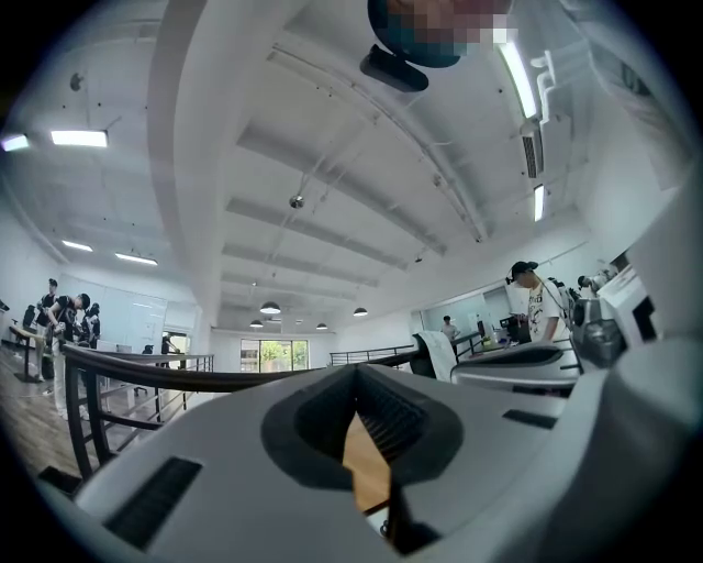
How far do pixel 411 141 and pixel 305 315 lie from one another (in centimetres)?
608.5

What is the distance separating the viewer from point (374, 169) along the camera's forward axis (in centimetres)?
230.9

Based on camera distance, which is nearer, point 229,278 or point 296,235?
point 296,235

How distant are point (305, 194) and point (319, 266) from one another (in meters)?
2.615

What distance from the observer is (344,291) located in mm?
6483

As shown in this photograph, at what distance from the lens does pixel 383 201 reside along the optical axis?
9.734 feet

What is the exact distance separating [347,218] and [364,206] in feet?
1.486

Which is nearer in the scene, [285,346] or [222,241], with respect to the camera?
[222,241]

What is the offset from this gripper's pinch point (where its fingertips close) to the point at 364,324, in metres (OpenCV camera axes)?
(0.486, 1.533, 5.897)

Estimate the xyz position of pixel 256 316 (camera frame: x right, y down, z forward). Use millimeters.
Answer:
(-3575, 1295, 5751)

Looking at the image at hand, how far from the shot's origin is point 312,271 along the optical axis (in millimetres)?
4873

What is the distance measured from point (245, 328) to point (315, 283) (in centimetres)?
316.9

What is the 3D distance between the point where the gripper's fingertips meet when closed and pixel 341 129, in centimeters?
256.6

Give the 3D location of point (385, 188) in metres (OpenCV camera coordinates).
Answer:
(0.601, -1.644, 2.662)

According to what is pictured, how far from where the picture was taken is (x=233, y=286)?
495.2 cm

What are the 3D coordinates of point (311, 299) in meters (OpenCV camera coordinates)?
(-1.504, 0.673, 6.226)

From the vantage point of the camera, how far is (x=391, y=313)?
5627mm

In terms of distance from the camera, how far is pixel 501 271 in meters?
3.457

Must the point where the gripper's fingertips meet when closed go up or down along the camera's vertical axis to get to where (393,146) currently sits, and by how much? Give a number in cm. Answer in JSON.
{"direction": "up", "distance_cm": 197.4}

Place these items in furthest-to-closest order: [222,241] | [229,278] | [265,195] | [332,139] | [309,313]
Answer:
[309,313]
[229,278]
[222,241]
[265,195]
[332,139]

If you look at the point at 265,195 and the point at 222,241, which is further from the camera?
the point at 222,241

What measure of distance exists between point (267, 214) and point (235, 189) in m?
0.789

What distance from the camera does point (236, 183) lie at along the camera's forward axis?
218.2cm

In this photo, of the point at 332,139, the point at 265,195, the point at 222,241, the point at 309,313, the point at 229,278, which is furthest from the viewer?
the point at 309,313

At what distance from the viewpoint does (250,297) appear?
548.6 cm

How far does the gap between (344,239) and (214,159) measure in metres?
3.030

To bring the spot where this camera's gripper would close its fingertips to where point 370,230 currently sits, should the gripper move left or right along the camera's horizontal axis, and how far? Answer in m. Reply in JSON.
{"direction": "right", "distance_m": 0.460}
